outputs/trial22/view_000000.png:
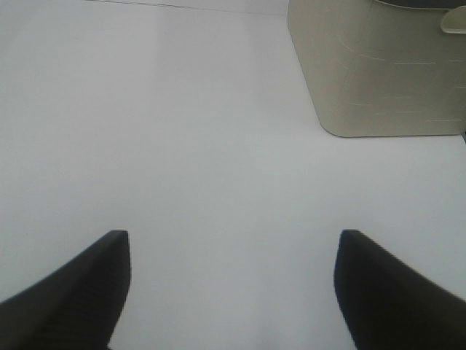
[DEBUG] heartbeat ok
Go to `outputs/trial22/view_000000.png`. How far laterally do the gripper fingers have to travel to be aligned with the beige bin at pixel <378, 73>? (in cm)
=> Right: 16.2 cm.
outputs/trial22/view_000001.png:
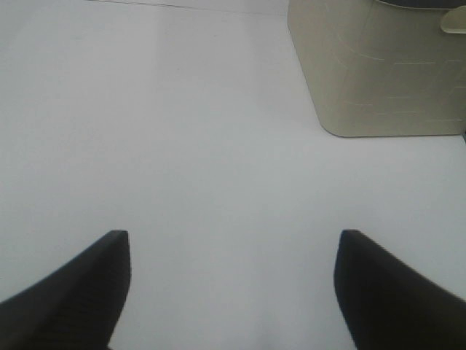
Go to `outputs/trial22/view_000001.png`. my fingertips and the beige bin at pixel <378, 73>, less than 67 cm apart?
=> Yes.
